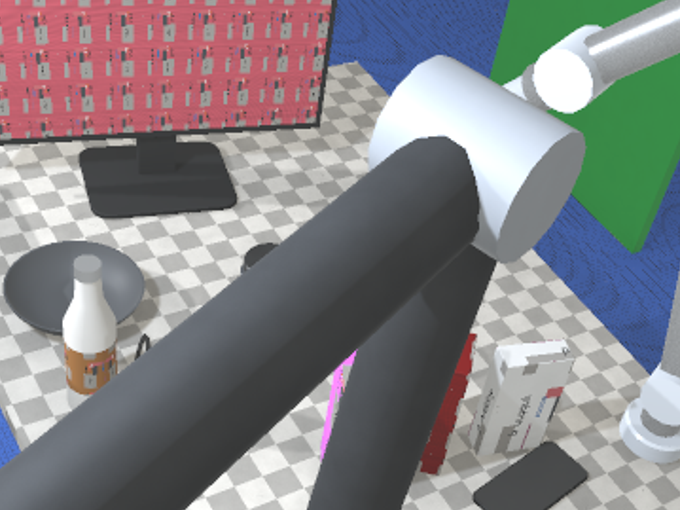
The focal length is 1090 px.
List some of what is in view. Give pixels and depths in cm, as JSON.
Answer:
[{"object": "bottle", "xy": [88, 334], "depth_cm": 130.4}, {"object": "phone", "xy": [531, 486], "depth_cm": 138.4}, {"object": "bowl", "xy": [50, 283], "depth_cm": 155.3}]

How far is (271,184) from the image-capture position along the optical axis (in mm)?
1797

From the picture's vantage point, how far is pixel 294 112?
1748mm

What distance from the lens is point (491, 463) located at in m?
1.416

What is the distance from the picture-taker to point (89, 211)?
1.688 meters

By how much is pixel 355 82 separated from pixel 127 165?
0.499 metres

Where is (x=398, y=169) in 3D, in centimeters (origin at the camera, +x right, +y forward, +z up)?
(3.7, 69.3, 5.4)

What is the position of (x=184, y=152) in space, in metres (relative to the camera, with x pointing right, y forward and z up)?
(-0.248, 1.812, 0.164)

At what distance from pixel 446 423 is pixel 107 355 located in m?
0.415

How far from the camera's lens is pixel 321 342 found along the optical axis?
625 mm

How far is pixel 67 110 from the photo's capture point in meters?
1.629

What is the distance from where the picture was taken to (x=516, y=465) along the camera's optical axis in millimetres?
1407

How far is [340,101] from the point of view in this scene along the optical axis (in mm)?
2007
